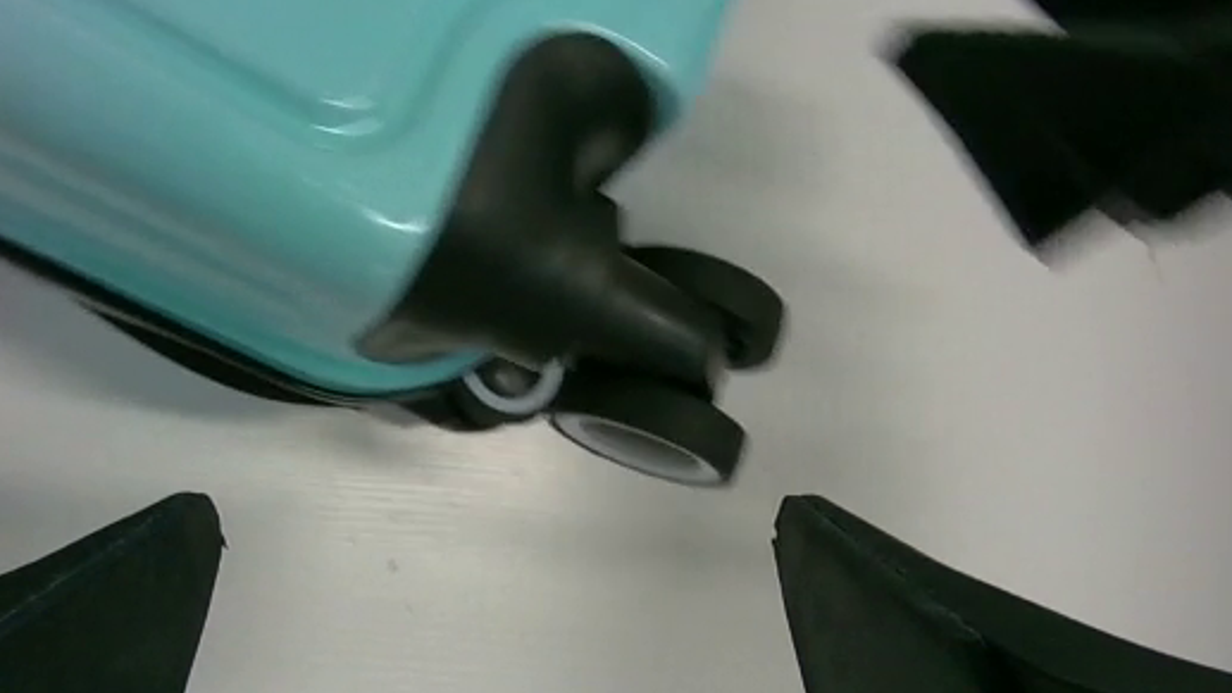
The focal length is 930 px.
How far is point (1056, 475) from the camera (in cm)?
54.8
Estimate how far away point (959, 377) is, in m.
0.524
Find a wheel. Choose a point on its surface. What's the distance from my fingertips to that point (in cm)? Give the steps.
Where the fingertips would meet: pixel (481, 509), depth ≈ 14.9 cm
Wheel: pixel (644, 425), depth ≈ 22.2 cm
Ahead = object depth - fingertip depth = 22.2 - 14.9 = 7.3 cm
Right of the fingertips ≈ 3.6 cm
Down from the fingertips ≈ -1.2 cm
Distance = √(ahead² + right² + down²) = √(7.3² + 3.6² + (-1.2)²) = 8.2 cm
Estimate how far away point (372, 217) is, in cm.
17.4
